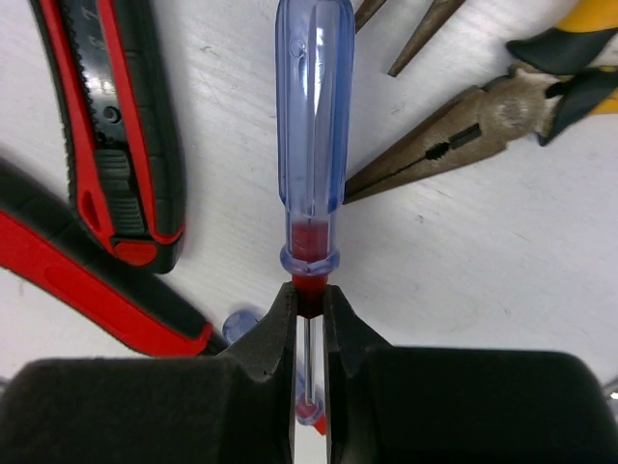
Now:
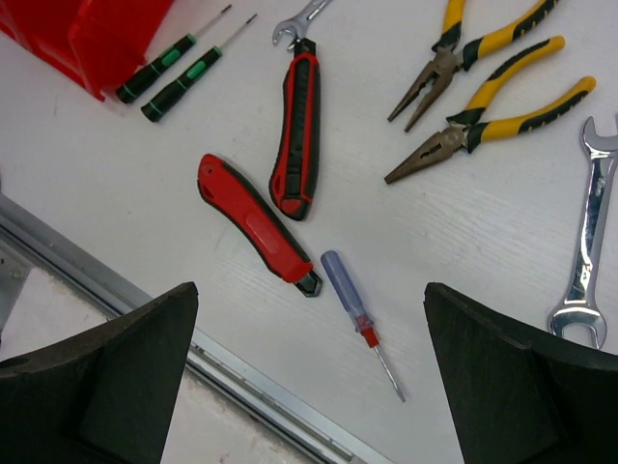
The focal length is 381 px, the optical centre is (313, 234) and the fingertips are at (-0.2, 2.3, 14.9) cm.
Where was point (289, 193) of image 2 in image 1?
[124, 235]
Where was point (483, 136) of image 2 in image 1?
[598, 111]
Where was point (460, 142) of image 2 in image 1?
[530, 125]
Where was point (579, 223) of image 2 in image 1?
out of view
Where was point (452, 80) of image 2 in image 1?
out of view
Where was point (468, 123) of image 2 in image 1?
[565, 74]
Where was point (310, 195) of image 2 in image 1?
[174, 229]
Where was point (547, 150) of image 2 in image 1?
out of view
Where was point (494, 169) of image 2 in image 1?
[588, 171]
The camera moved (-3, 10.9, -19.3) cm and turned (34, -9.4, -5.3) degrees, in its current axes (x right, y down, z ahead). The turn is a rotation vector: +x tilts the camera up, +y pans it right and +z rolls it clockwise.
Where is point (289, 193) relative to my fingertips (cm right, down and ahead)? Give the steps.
In image 1: (124, 235)
Lens distortion: small
With the camera's turn undone = (124, 235) rotated by (-34, 9.4, 5.3) degrees = (161, 464)
Parallax in y = 464 - 193 = 271 px
Pixels from centre = 464 - 234 = 230 px
Depth = (focal length × move down - pixels from centre × move ahead) / parallax = (381 × 10.9 - 230 × (-19.3)) / 271 = (4152.9 - (-4439)) / 271 = 8591.9 / 271 = 31.7 cm
Right of the camera = (x - centre x) × depth / focal length = (289 - 313) × 31.7 / 381 = -2.0 cm
Down from the camera = (y - centre y) × depth / focal length = (193 - 234) × 31.7 / 381 = -3.4 cm
From the fingertips = (right, down, depth) - fingertips = (-2.0, -3.4, 31.7) - (-0.2, 2.3, 14.9) = (-1.8, -5.7, 16.8) cm
Would the fingertips close on that exact spot? no
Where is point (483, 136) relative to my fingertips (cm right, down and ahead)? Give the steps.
In image 1: (598, 111)
Lens distortion: small
With the camera's turn undone = (598, 111) rotated by (-34, 9.4, 5.3) degrees = (715, 379)
Parallax in y = 379 - 136 = 243 px
Pixels from centre = 379 - 234 = 145 px
Depth = (focal length × move down - pixels from centre × move ahead) / parallax = (381 × 10.9 - 145 × (-19.3)) / 243 = (4152.9 - (-2798.5)) / 243 = 6951.4 / 243 = 28.6 cm
Right of the camera = (x - centre x) × depth / focal length = (483 - 313) × 28.6 / 381 = 12.8 cm
Down from the camera = (y - centre y) × depth / focal length = (136 - 234) × 28.6 / 381 = -7.4 cm
From the fingertips = (right, down, depth) - fingertips = (12.8, -7.4, 28.6) - (-0.2, 2.3, 14.9) = (13.0, -9.7, 13.7) cm
Would the fingertips close on that exact spot? no
